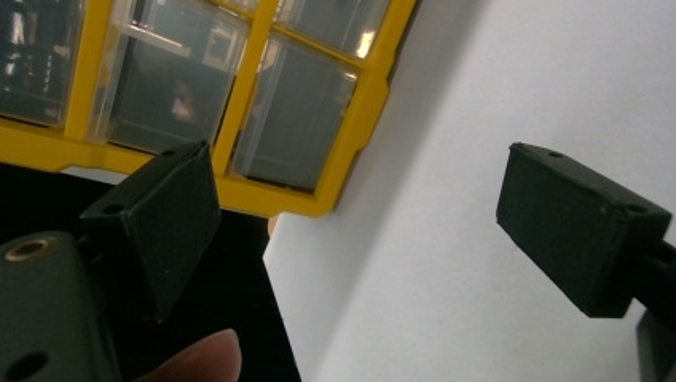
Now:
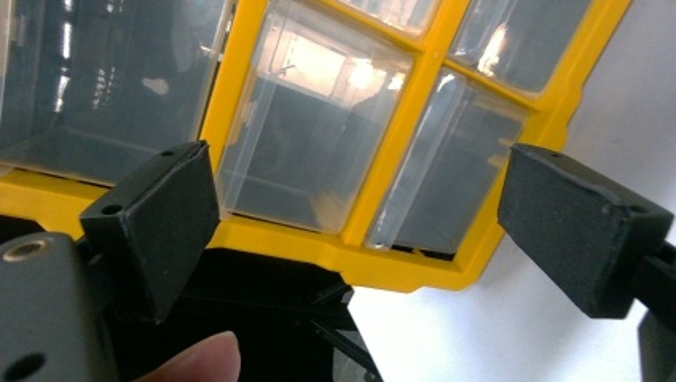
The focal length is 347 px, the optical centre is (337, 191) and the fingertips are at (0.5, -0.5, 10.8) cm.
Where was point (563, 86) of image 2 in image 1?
[379, 50]
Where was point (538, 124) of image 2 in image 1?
[364, 79]
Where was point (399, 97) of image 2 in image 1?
[241, 55]
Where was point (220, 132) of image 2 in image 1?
[90, 75]
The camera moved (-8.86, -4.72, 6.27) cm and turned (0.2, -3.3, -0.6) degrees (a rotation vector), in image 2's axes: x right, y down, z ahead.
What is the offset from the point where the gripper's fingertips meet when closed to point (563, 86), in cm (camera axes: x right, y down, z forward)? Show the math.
Same point in image 1: (379, 50)
Lens distortion: small
Without the rotation = (379, 50) rotated by (-0.2, 3.3, 0.6) degrees = (401, 51)
Parallax in x = 401 - 563 = -162 px
Pixels from centre = 401 - 337 = 64 px
Depth = (focal length * move right - pixels from centre * move ahead) / parallax = (347 * (-8.86) - 64 * 6.27) / (-162) = (-3074.42 - 401.28) / (-162) = -3475.7 / (-162) = 21.5 cm
Right of the camera: about 14.2 cm
Down from the camera: about -6.5 cm
Offset = (right, down, depth) - fingertips = (14.2, -6.5, 21.5) - (0.5, -0.5, 10.8) = (13.7, -6.0, 10.7) cm
If I closed now, would that point be between the fingertips? no
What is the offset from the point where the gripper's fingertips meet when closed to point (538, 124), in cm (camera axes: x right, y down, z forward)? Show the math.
Same point in image 1: (364, 79)
Lens distortion: small
Without the rotation = (364, 79) rotated by (-0.2, 3.3, 0.6) degrees = (385, 80)
Parallax in x = 385 - 538 = -153 px
Pixels from centre = 385 - 337 = 48 px
Depth = (focal length * move right - pixels from centre * move ahead) / parallax = (347 * (-8.86) - 48 * 6.27) / (-153) = (-3074.42 - 300.96) / (-153) = -3375.38 / (-153) = 22.1 cm
Right of the camera = (x - centre x) * depth / focal length = (538 - 337) * 22.1 / 347 = 12.8 cm
Down from the camera = (y - centre y) * depth / focal length = (124 - 191) * 22.1 / 347 = -4.3 cm
Offset = (right, down, depth) - fingertips = (12.8, -4.3, 22.1) - (0.5, -0.5, 10.8) = (12.3, -3.8, 11.3) cm
If I closed now, would that point be between the fingertips? no
